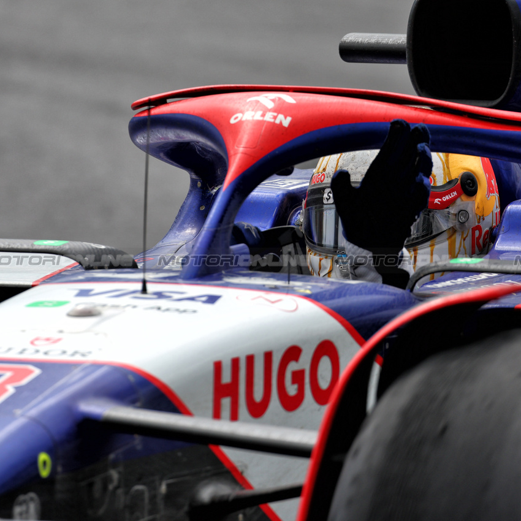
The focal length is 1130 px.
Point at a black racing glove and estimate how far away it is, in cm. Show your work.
Location: (387, 191)
Endpoints: (359, 246), (422, 124)
Span in the image = sqrt((422 - 359)^2 + (246 - 124)^2) = 137 px
Physical span ≈ 17.8 cm
Distance = focal length * physical span / span in the image = 1130 * 17.8 / 137 = 146.8 cm
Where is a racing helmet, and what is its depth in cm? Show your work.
Location: (432, 228)
Endpoints: (302, 222), (499, 203)
Span in the image = sqrt((499 - 302)^2 + (222 - 203)^2) = 198 px
Physical span ≈ 31.2 cm
Distance = focal length * physical span / span in the image = 1130 * 31.2 / 198 = 178.1 cm
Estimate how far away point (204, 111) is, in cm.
149.6
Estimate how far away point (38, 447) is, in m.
1.03
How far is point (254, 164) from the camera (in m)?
1.39
